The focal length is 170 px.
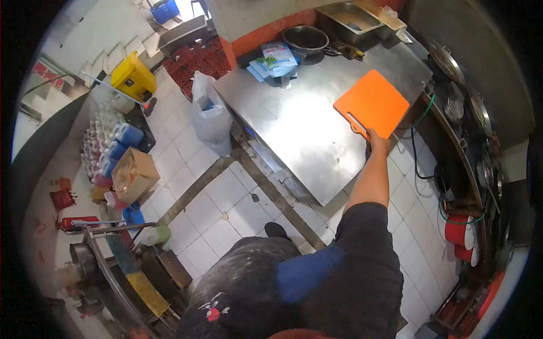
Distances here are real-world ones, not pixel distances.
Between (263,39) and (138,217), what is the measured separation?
73.09 inches

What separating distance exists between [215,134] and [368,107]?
0.921 metres

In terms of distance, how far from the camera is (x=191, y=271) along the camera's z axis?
1.303m

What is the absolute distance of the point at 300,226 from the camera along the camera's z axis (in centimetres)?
136.0

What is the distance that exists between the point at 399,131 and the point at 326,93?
1.312 metres

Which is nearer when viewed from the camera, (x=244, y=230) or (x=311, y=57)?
(x=311, y=57)

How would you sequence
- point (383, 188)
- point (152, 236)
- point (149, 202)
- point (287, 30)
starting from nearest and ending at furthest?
1. point (383, 188)
2. point (287, 30)
3. point (152, 236)
4. point (149, 202)

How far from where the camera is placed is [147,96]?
4.921ft

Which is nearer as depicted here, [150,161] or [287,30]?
[287,30]

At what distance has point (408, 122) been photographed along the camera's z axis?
4.454 feet

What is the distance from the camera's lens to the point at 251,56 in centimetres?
61.6

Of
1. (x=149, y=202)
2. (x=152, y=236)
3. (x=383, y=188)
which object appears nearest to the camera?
(x=383, y=188)

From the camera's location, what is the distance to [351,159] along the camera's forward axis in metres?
0.574

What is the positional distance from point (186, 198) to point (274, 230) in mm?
841

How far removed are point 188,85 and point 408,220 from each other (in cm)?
236.8

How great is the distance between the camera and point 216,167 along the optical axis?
4.759ft

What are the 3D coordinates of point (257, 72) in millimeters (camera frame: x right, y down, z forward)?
(-79, -402, 625)

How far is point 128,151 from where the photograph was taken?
1.182m

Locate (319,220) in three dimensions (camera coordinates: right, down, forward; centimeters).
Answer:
(34.6, 41.5, 135.5)

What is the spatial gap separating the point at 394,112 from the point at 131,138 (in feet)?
6.569

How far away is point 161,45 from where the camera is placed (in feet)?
3.373

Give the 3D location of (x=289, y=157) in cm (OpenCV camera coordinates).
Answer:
(4.3, -4.2, 58.0)

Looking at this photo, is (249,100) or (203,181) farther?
(203,181)
